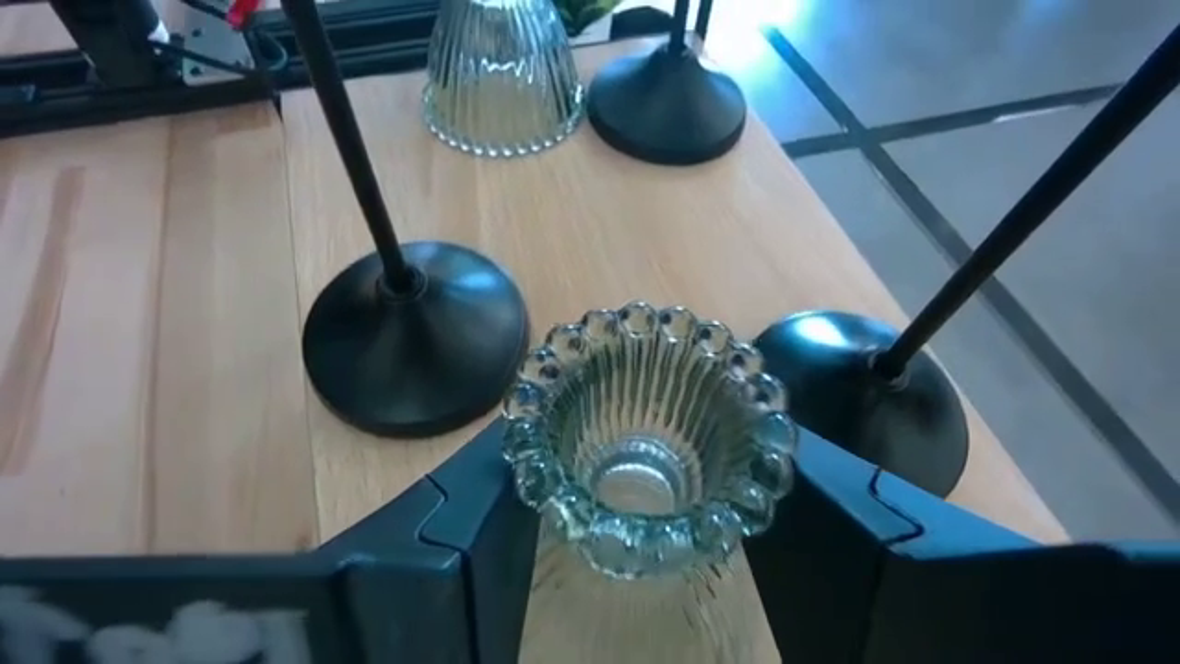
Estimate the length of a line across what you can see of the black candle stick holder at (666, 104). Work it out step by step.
True size ≈ 5.5 cm
Edges: (634, 57), (721, 154)
Apparent size = √((721 − 634)² + (154 − 57)²) = 130 px
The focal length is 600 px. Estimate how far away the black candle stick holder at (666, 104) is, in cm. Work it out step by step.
Distance from the camera = focal length × true size / apparent size = 600 × 5.5 / 130 = 25.4 cm
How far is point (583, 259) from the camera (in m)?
0.215
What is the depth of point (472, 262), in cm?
18.9
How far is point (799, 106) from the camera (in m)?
1.865
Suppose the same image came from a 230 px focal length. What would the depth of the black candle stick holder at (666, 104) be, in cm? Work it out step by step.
Distance from the camera = focal length × true size / apparent size = 230 × 5.5 / 130 = 9.7 cm
